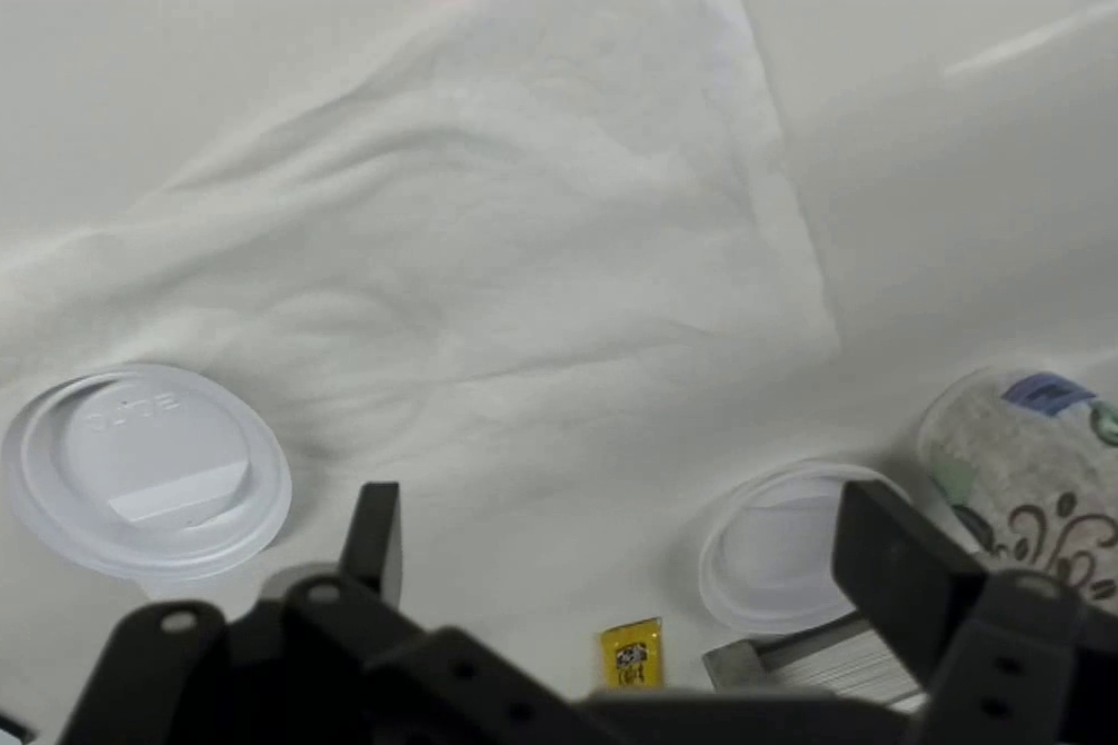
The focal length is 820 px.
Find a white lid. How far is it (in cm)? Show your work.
Location: (140, 457)
Endpoints: (5, 471), (288, 471)
Apparent span = 288 - 5 = 283 px
True span: about 9.9 cm
Distance from the camera = focal length * true span / apparent span = 820 * 9.9 / 283 = 28.7 cm
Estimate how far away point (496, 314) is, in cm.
27.7
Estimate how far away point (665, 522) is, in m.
0.343
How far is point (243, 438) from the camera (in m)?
0.290
